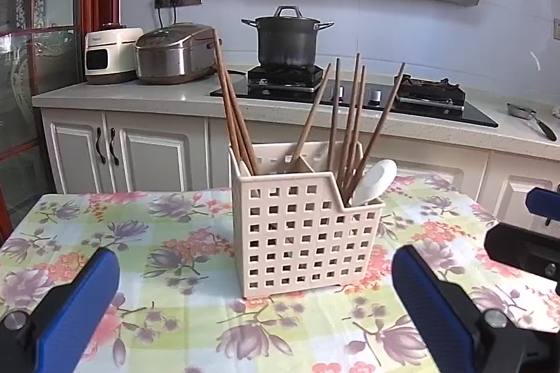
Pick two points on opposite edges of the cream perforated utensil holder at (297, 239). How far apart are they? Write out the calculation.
True size ≈ 15.7 cm
Opposite edges: (304, 145), (312, 287)
Size in the image = √((312 − 304)² + (287 − 145)²) = 142 px
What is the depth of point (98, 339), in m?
0.264
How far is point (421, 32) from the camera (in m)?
1.116
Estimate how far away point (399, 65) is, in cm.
119.4
